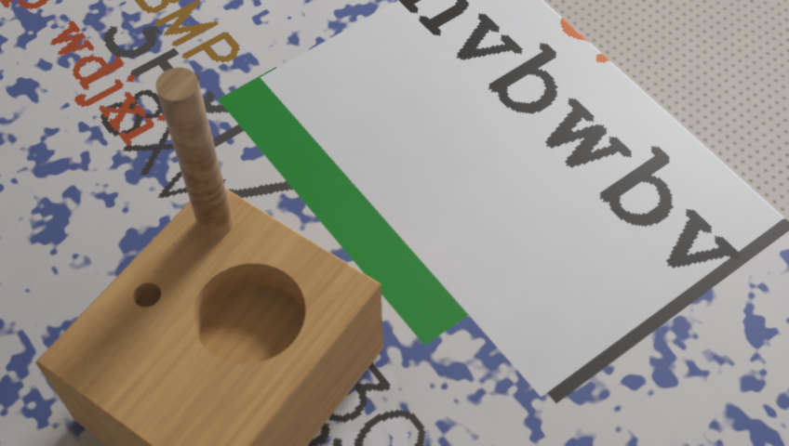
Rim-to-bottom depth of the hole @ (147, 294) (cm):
0.7
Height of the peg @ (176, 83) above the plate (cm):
5.9
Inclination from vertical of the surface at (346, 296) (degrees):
90
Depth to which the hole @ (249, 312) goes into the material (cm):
1.2
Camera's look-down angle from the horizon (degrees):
58
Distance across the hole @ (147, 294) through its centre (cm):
0.7
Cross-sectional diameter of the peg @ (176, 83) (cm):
1.0
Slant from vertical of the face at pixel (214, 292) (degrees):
0
